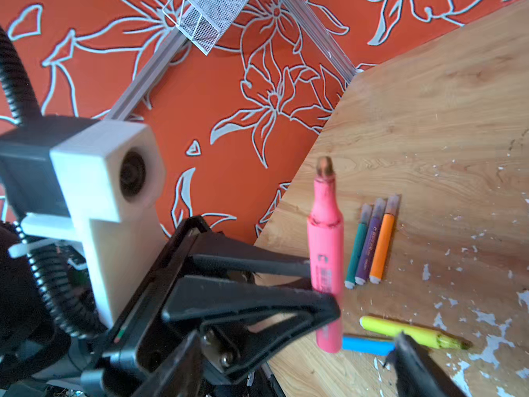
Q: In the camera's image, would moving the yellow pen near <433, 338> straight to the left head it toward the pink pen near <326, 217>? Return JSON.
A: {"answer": "yes"}
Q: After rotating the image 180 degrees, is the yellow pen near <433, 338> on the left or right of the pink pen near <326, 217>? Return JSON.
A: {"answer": "left"}
